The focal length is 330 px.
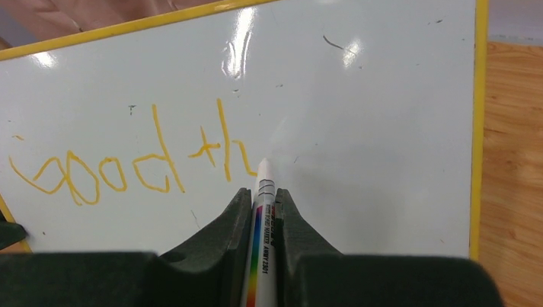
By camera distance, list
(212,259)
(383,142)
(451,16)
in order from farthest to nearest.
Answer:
1. (383,142)
2. (451,16)
3. (212,259)

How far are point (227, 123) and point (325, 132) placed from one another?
6.1 cm

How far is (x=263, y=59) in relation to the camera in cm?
18.8

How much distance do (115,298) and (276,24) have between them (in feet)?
0.561

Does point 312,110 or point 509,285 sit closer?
point 312,110

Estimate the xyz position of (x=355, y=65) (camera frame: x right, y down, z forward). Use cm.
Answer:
(4.7, -4.9, 18.1)

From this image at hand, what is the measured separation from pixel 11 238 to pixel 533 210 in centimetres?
45.8

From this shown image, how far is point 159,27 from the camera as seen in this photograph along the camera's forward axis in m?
0.190

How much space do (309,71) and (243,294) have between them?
13.4 centimetres

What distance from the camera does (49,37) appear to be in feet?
1.690

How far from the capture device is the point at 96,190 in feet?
0.783

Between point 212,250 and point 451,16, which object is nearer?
point 212,250

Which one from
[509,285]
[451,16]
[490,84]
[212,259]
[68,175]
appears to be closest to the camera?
[212,259]

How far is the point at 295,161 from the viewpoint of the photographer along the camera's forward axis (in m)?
0.207

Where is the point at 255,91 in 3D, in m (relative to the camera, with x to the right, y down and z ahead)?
(-0.009, -0.037, 0.195)

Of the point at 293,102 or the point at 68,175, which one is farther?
the point at 68,175

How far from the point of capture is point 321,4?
17.3 cm

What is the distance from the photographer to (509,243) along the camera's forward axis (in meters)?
0.298

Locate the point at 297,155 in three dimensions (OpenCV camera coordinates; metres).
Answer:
(0.016, 0.001, 0.205)

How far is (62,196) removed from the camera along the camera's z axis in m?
0.245

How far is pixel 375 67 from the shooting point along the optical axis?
0.588 ft

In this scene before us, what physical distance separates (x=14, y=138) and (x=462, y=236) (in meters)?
0.311

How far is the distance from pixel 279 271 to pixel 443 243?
0.164 m
